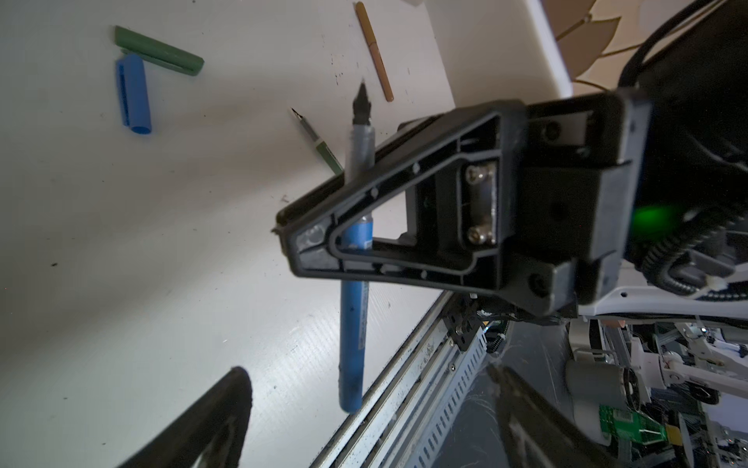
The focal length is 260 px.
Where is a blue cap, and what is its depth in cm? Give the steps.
Position in the image: (131, 72)
Edge pixels: (127, 54), (138, 133)
Apparent size = √((138 − 127)² + (133 − 54)²) = 80 px
Actual size ≈ 5.9 cm
Depth = focal length × actual size / apparent size = 260 × 5.9 / 80 = 19.2 cm
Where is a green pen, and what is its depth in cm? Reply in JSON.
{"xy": [320, 145], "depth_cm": 30.0}
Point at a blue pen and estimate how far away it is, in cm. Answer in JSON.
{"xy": [359, 161], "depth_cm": 8.9}
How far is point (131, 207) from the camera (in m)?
0.20
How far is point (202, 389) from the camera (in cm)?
20.2
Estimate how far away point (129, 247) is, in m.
0.19
